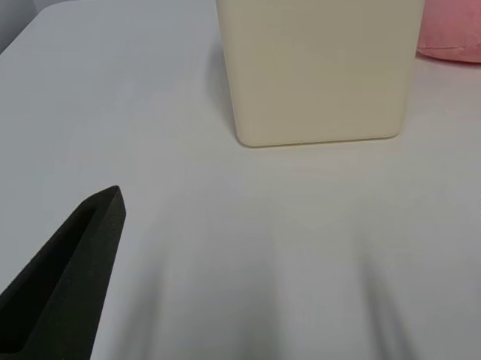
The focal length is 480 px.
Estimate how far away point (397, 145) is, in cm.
31.4
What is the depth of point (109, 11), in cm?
54.9
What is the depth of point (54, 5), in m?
0.58
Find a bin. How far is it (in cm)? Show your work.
Pixel: (317, 6)
Opposite edges: (223, 48), (416, 48)
Size in pixels = 416 - 223 = 193 px
Physical size ≈ 11.0 cm
Depth = focal length × physical size / size in pixels = 480 × 11.0 / 193 = 27.4 cm
